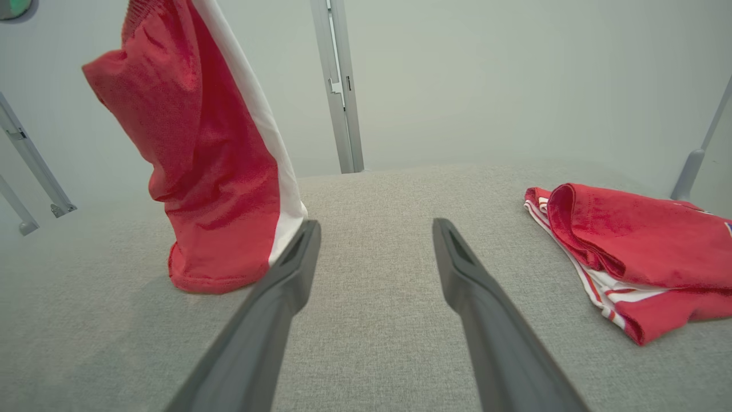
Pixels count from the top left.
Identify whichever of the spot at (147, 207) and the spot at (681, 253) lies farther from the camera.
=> the spot at (147, 207)
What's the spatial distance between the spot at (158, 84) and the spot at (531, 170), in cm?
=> 48.2 cm
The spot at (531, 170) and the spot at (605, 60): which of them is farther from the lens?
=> the spot at (605, 60)
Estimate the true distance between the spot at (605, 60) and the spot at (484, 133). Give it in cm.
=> 31.8 cm
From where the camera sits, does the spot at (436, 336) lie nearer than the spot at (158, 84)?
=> no
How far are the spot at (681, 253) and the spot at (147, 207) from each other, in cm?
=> 69.4 cm
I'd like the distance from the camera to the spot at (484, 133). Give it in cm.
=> 76.9 cm
